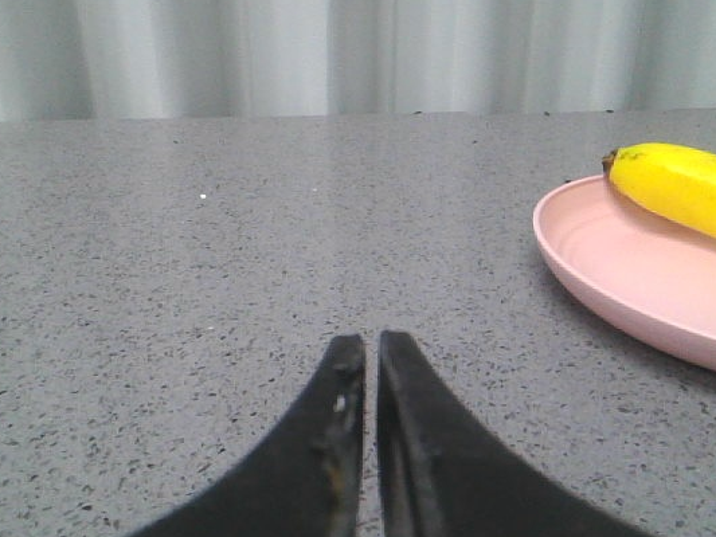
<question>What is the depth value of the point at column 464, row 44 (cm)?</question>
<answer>I'd estimate 64.0cm.</answer>
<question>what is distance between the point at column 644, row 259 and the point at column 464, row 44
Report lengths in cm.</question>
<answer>It's about 35.9cm.</answer>
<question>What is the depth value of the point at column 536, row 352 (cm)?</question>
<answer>Looks like 28.4cm.</answer>
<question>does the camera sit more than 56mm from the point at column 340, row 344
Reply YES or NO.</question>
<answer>YES</answer>
